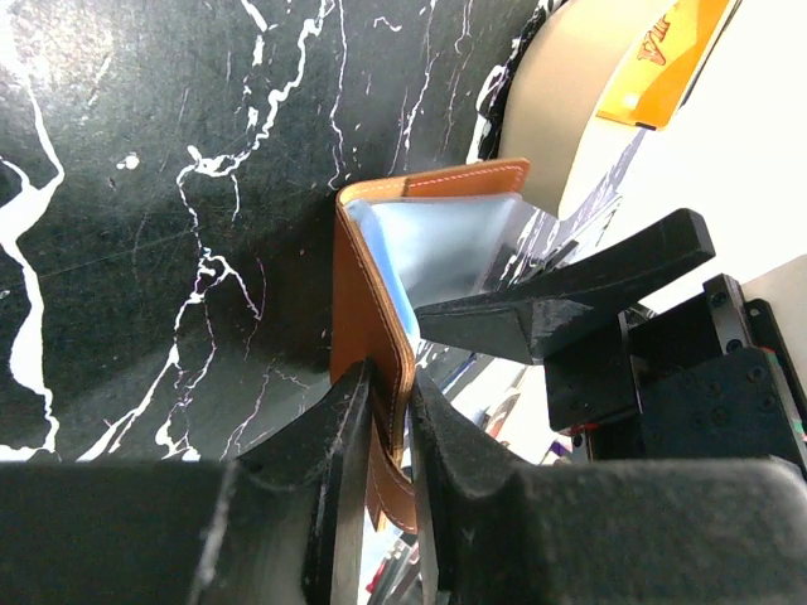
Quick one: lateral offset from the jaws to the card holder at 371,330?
Something like 5 millimetres left.
